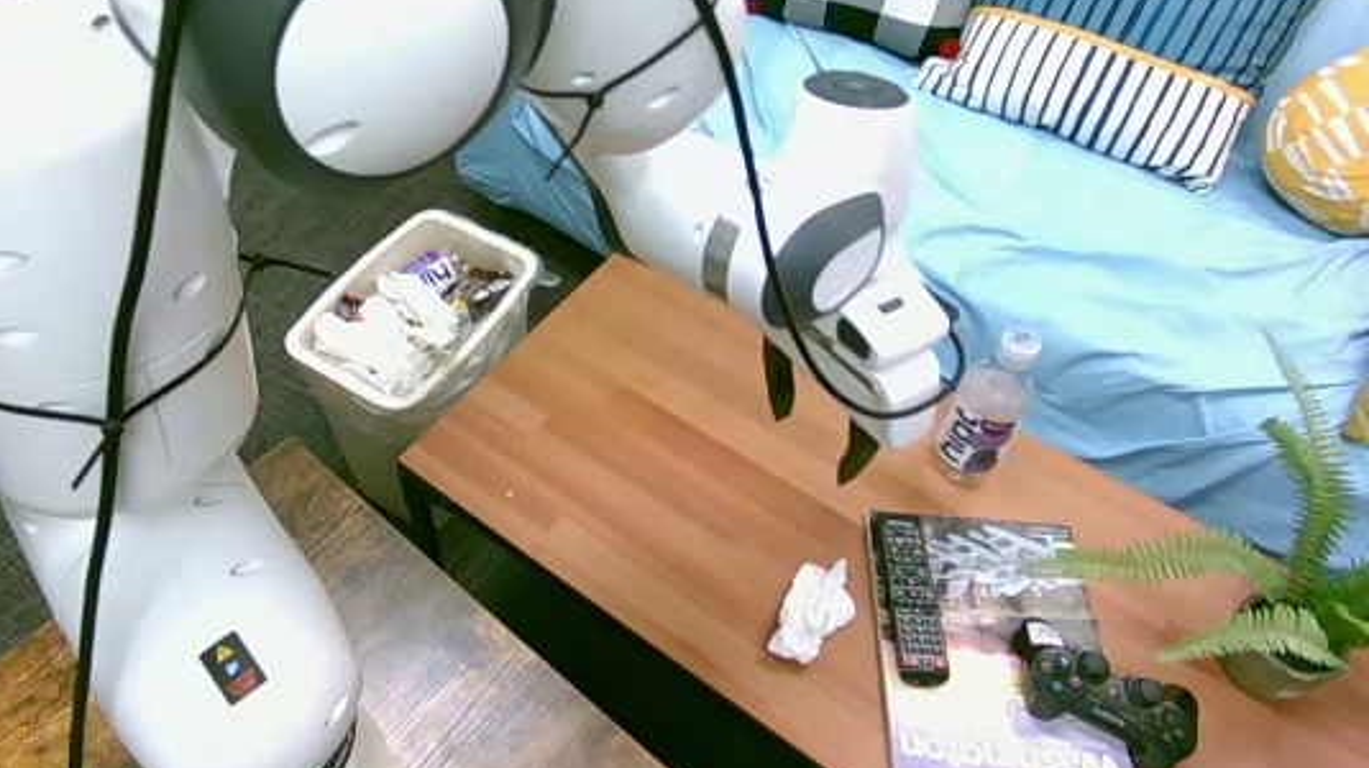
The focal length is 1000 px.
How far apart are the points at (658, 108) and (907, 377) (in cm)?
35.3
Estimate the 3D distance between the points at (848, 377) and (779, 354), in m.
0.10
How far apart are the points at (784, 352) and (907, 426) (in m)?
0.14
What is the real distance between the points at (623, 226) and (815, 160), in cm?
13.2
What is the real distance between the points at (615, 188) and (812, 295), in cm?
14.1
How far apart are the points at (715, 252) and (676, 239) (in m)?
0.03
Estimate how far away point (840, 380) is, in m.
0.75
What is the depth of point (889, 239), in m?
0.68
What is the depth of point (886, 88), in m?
0.63
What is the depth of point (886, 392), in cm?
69.1
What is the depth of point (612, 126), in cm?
44.1
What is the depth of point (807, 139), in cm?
61.6
